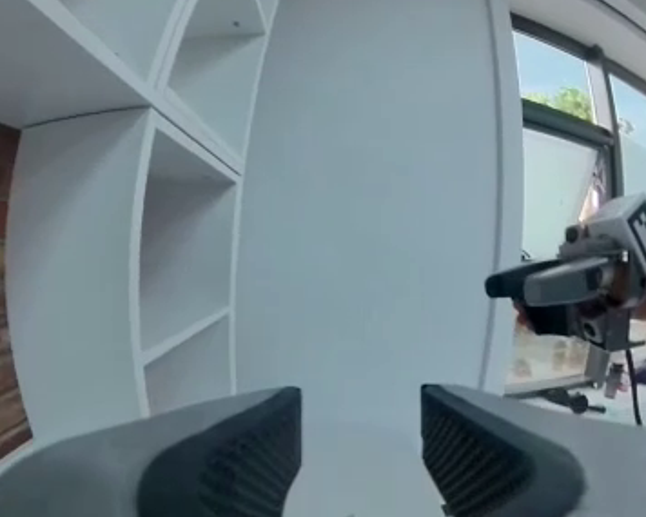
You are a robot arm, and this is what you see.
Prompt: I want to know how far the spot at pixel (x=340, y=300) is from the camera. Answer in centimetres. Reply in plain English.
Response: Relative to the camera, the spot at pixel (x=340, y=300) sits at a depth of 82.6 cm.

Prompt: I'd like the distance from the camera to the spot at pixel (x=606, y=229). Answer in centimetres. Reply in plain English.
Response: The distance between the lens and the spot at pixel (x=606, y=229) is 18.5 cm.

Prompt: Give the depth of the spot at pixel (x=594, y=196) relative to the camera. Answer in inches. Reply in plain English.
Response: In this image, the depth of the spot at pixel (x=594, y=196) is roughly 45.4 in.

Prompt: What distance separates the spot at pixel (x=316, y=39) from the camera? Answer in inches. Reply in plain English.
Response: From the lens, the spot at pixel (x=316, y=39) is about 31.8 in away.

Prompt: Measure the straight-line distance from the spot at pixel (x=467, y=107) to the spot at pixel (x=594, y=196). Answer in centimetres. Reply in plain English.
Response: The straight-line distance between the spot at pixel (x=467, y=107) and the spot at pixel (x=594, y=196) is 119.3 cm.

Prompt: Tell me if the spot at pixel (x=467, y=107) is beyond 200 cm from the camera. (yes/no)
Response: No

